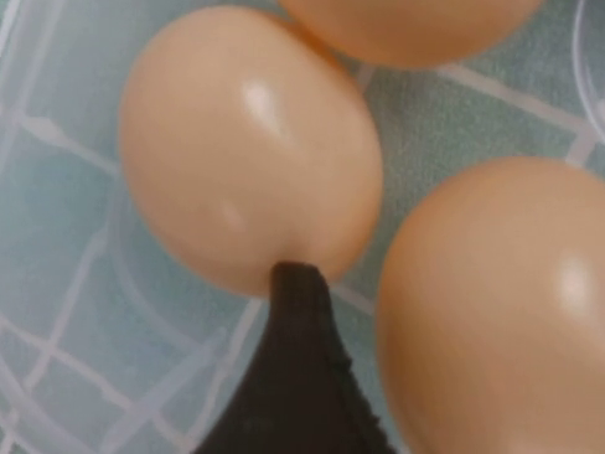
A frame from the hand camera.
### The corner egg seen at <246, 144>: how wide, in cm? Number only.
4.4

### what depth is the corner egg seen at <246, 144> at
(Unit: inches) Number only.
4.7

